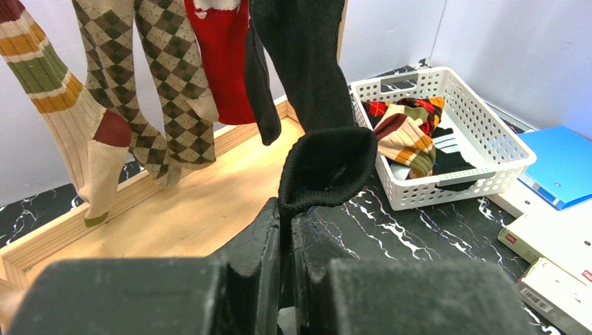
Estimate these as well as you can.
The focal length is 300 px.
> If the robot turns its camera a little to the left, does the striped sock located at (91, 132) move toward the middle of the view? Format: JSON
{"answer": "yes"}
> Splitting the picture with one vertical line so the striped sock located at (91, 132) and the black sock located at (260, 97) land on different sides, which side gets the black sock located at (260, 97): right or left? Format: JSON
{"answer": "right"}
